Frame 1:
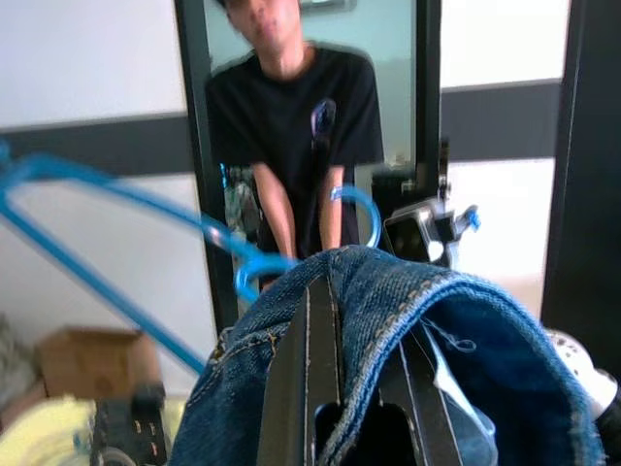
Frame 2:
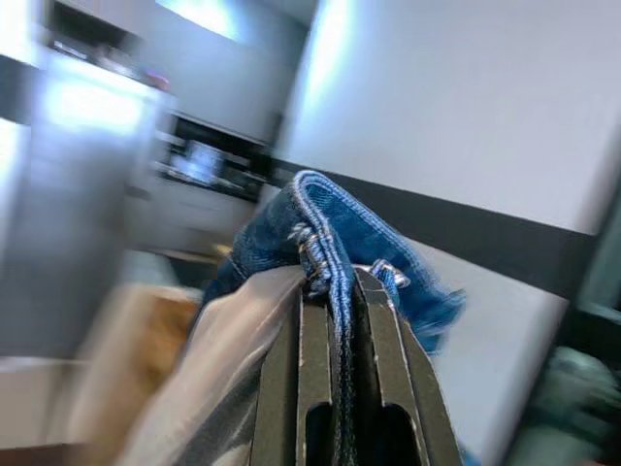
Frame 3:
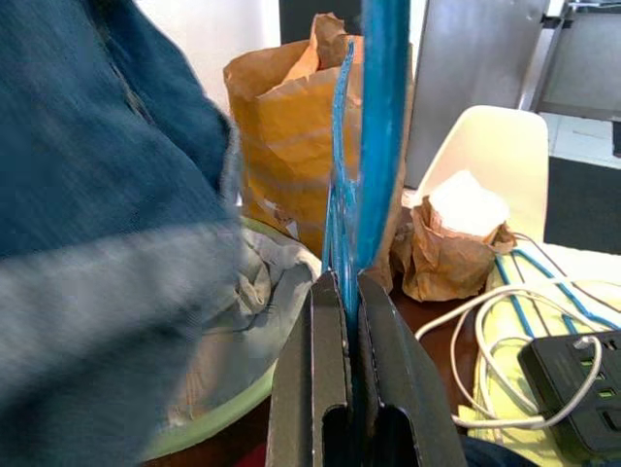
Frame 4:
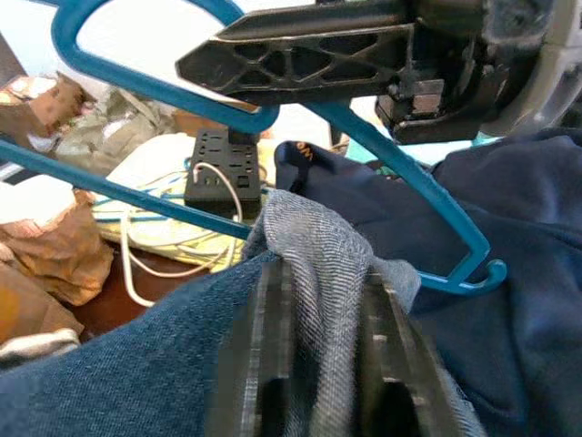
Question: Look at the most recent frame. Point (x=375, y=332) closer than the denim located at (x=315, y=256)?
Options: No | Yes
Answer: Yes

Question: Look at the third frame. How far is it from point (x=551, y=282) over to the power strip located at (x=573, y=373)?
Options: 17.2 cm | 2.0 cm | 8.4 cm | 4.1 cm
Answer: 17.2 cm

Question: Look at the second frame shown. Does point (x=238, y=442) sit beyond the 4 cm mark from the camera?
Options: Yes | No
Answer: Yes

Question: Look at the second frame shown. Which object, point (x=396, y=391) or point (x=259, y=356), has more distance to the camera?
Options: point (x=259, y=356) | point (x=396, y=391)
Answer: point (x=259, y=356)

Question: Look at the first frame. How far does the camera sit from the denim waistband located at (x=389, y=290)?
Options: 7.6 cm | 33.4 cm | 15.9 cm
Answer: 7.6 cm

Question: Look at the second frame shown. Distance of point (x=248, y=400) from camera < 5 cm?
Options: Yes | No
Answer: No

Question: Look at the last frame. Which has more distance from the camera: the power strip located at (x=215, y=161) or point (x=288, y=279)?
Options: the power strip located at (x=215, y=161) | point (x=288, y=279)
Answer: the power strip located at (x=215, y=161)

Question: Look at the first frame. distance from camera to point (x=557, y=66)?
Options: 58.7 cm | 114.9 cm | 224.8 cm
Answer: 114.9 cm

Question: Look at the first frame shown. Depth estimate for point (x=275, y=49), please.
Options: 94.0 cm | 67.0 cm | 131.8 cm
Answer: 94.0 cm

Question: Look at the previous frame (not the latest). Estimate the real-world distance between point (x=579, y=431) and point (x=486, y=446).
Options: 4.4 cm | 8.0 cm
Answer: 8.0 cm

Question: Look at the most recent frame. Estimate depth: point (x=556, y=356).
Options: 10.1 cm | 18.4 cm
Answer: 18.4 cm

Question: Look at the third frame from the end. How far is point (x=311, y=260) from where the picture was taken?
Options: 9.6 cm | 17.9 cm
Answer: 9.6 cm

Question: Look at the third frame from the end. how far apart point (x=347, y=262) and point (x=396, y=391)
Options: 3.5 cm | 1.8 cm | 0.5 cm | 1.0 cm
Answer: 3.5 cm

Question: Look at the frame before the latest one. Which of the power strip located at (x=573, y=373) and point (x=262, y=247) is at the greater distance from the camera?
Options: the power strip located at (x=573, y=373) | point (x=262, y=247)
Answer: point (x=262, y=247)

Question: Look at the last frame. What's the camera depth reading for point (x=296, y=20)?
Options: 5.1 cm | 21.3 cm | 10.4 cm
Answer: 10.4 cm

